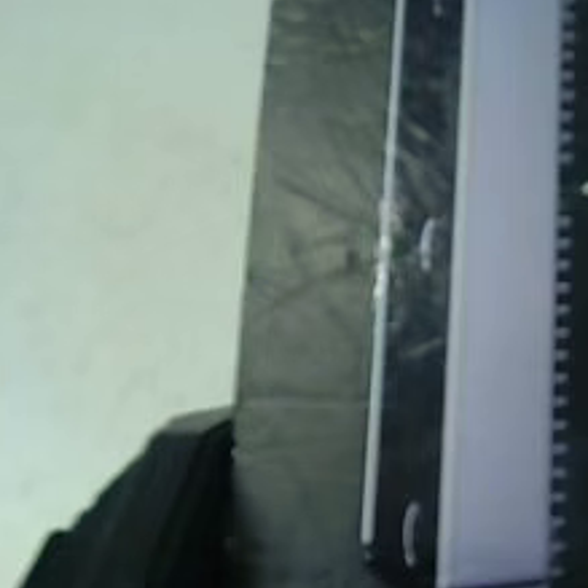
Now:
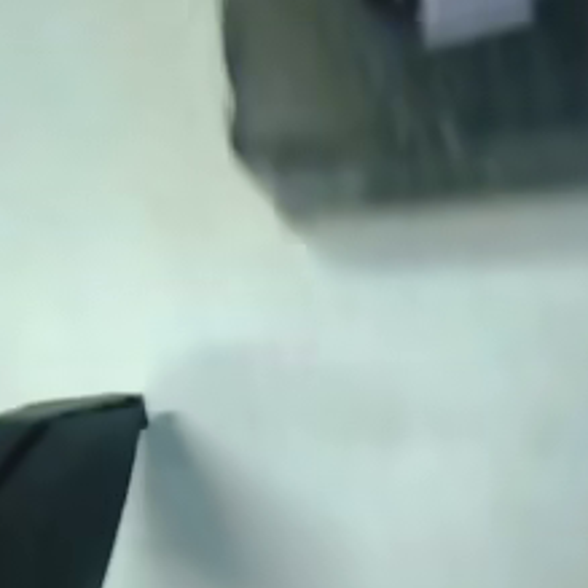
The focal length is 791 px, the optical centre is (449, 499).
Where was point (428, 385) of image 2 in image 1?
out of view
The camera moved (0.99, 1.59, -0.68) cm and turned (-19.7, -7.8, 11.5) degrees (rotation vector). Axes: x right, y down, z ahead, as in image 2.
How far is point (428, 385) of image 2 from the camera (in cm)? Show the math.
Match in image 1: out of view, so can't triangulate
Depth ≈ 12.0 cm
